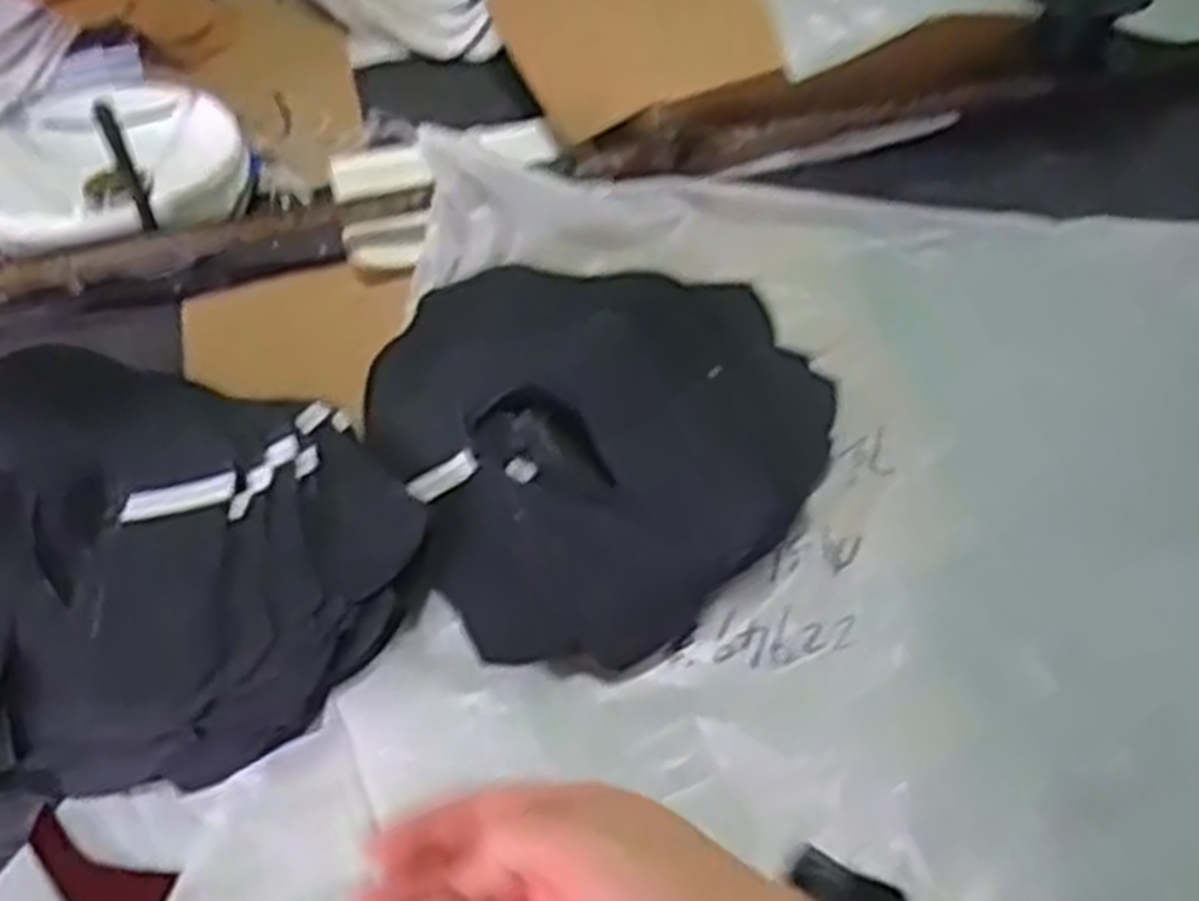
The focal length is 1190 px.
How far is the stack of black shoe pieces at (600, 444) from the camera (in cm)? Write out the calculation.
Edge pixels: (364, 429), (832, 429)
True size ~ 28.2 cm
Size in the image = 832 - 364 = 468 px
Depth = focal length * true size / size in the image = 1190 * 28.2 / 468 = 71.7 cm
